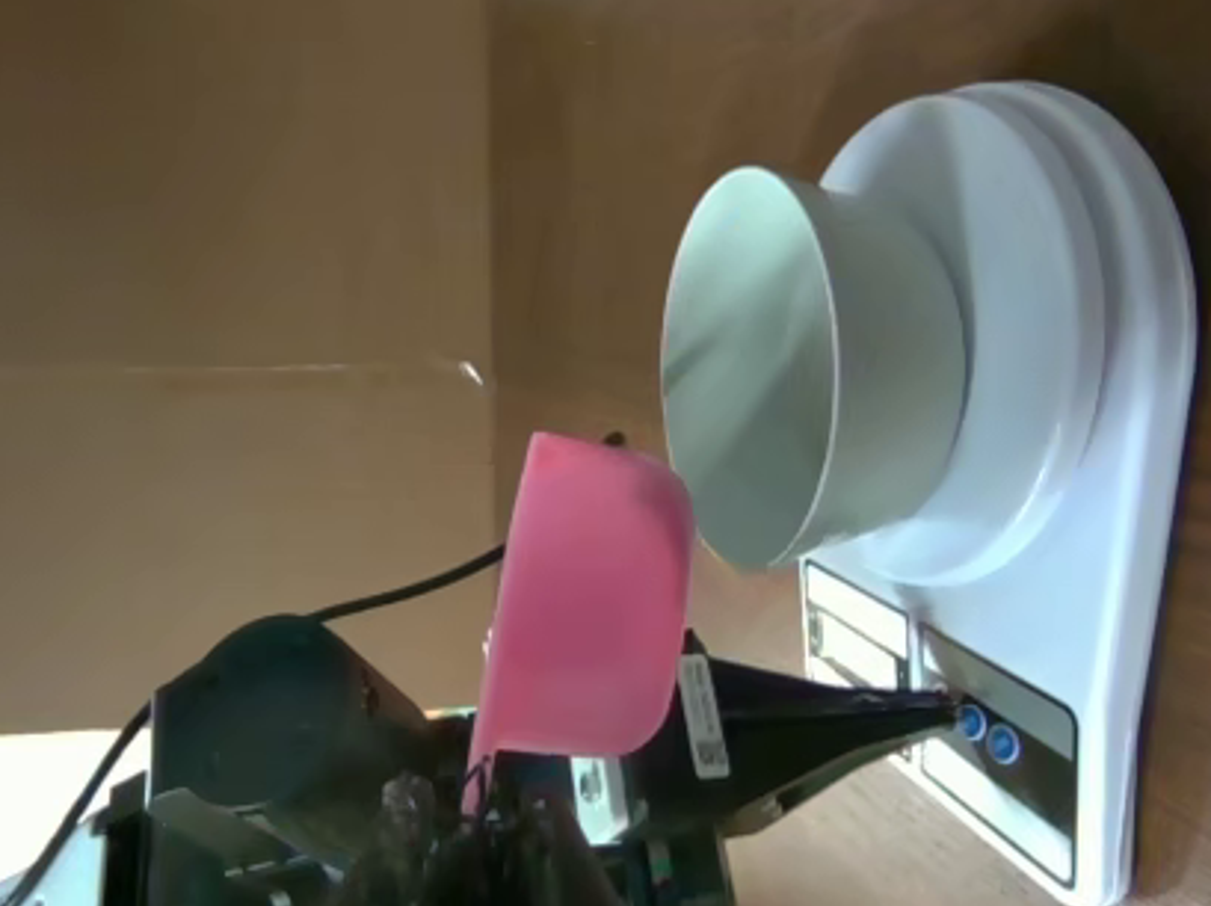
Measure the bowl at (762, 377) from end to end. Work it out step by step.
Actual size ≈ 9.8 cm
Endpoints: (795, 559), (829, 194)
Size in pixels = √((829 - 795)² + (559 - 194)²) = 367 px
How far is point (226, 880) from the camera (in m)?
0.325
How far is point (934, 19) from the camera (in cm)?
32.5
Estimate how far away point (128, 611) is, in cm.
106.0
